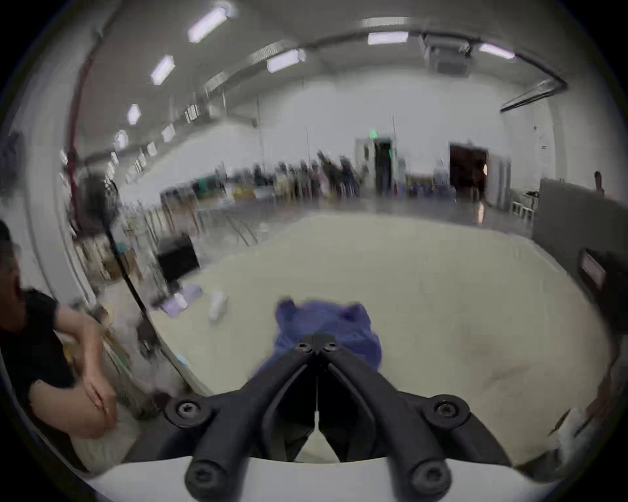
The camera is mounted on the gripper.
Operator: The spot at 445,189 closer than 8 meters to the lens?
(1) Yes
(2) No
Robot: 1
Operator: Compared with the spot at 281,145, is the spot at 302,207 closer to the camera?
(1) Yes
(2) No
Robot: 1
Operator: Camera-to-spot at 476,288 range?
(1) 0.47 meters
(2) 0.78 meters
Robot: 1
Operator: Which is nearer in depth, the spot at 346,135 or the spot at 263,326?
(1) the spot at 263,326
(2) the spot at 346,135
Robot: 1
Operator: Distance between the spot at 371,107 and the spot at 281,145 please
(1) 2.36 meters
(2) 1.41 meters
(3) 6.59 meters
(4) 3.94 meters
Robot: 4
